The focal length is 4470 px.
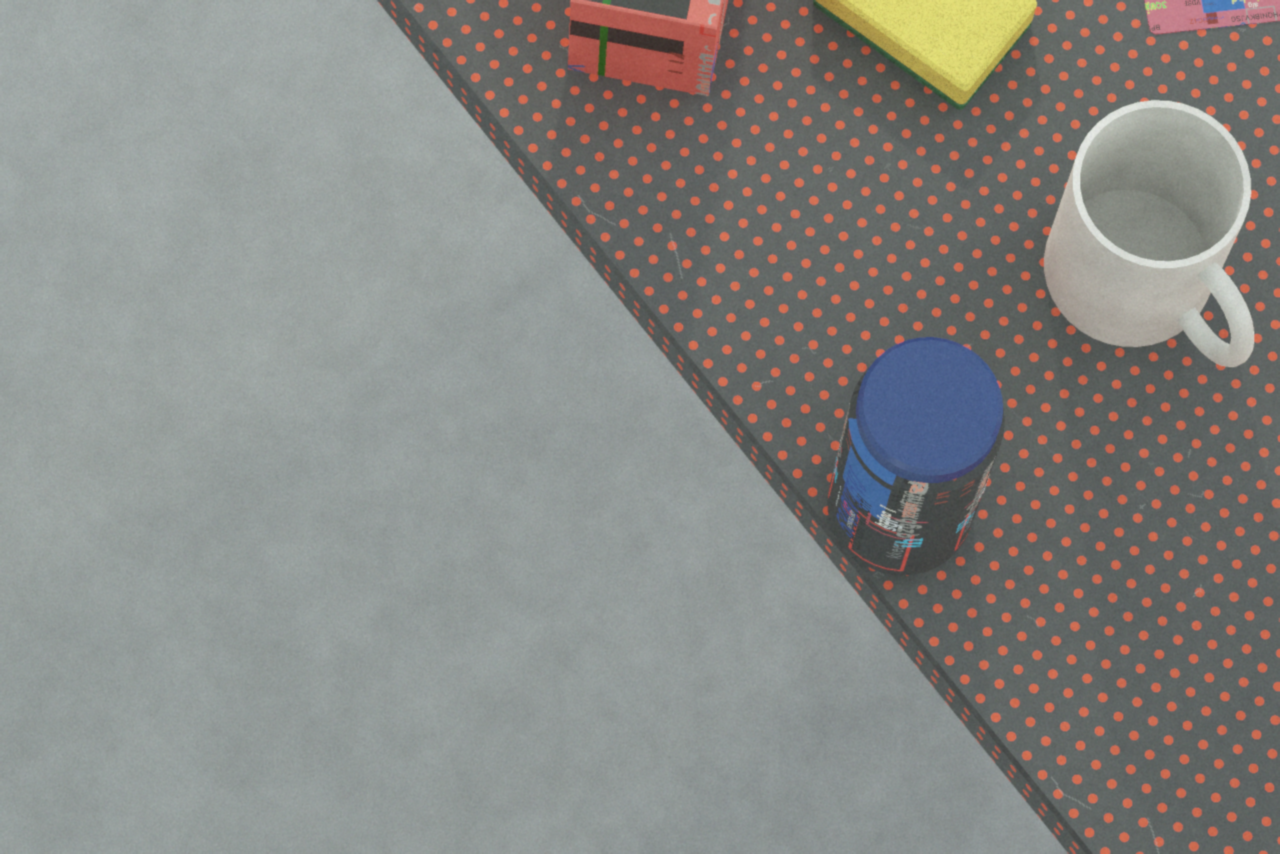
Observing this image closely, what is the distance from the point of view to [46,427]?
295.6cm

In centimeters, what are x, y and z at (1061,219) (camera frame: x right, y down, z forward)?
(18.4, -9.1, 194.9)

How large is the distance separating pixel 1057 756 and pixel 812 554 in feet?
3.305

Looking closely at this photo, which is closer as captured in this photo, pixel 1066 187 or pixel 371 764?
pixel 1066 187

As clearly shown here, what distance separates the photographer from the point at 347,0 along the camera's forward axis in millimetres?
3054

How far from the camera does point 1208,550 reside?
197.3 centimetres

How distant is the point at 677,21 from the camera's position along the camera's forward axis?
1955 mm

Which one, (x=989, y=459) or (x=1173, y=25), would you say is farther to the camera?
(x=1173, y=25)

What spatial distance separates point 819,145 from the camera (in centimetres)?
202.5

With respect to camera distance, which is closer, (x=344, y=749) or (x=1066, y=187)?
(x=1066, y=187)

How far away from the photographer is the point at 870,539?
6.305ft

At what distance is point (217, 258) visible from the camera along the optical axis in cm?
299.5

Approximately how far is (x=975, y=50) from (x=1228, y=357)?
187 millimetres

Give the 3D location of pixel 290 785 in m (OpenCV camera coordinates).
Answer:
(-0.226, 0.232, 2.888)

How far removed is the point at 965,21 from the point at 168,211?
3.582 ft

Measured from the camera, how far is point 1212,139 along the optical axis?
1.931 metres

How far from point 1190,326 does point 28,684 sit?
1149mm
